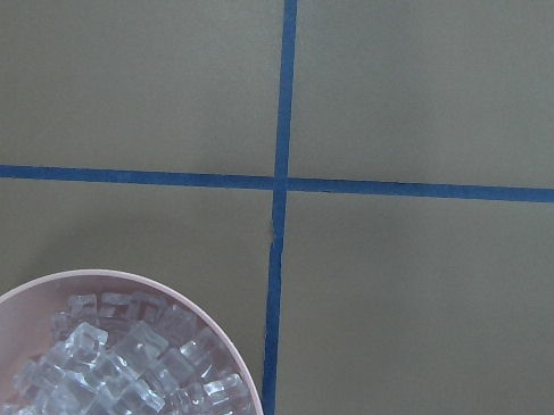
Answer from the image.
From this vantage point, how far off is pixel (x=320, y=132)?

about 16.1 inches

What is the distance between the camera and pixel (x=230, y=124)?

about 16.2 inches

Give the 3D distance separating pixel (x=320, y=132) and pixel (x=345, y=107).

about 1.1 inches

